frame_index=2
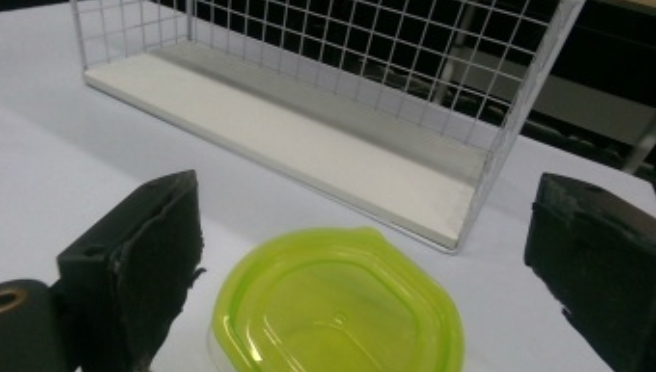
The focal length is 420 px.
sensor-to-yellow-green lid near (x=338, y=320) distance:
7.3 inches
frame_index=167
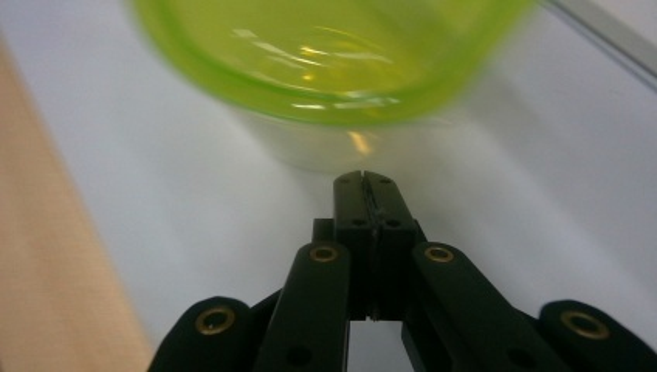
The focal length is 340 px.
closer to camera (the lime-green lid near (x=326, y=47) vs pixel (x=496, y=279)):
pixel (x=496, y=279)
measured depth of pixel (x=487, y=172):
5.4 inches
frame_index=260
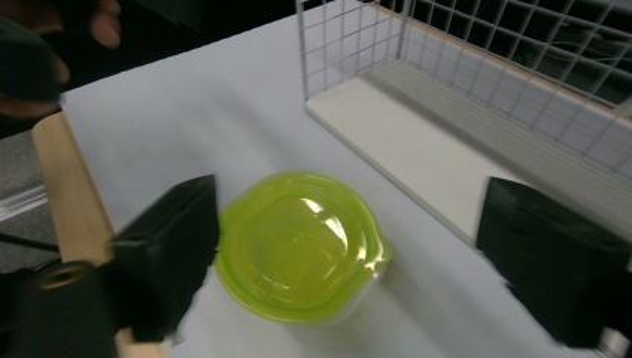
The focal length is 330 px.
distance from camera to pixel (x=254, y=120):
14.8 inches
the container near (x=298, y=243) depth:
8.5 inches
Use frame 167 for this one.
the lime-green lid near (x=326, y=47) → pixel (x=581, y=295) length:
5.7 inches
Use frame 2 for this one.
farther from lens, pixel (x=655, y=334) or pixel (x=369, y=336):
pixel (x=369, y=336)
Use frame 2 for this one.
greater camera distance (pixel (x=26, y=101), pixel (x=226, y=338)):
pixel (x=26, y=101)
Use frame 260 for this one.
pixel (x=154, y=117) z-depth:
15.2 inches
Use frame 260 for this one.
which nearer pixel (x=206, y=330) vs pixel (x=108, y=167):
pixel (x=206, y=330)
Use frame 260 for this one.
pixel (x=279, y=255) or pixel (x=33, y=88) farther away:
pixel (x=279, y=255)
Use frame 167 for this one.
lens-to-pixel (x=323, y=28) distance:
6.4 inches
